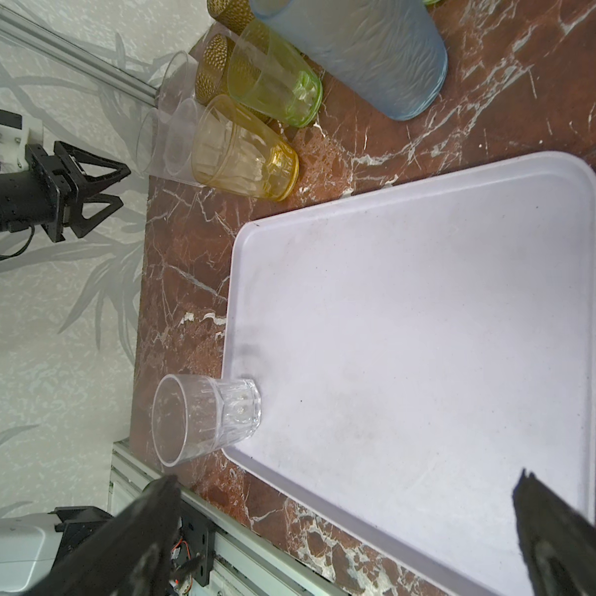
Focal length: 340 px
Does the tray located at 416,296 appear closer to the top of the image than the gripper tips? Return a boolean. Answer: True.
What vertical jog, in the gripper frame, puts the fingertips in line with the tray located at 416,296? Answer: Move the gripper 3.2 centimetres down.
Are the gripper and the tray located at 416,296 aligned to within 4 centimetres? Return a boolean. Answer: False
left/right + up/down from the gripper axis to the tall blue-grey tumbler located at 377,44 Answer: It needs 2.6 centimetres right and 12.9 centimetres up.
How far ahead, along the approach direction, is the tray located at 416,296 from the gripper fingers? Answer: Looks like 18.0 centimetres.
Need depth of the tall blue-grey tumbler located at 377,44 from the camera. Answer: Roughly 22.2 centimetres.
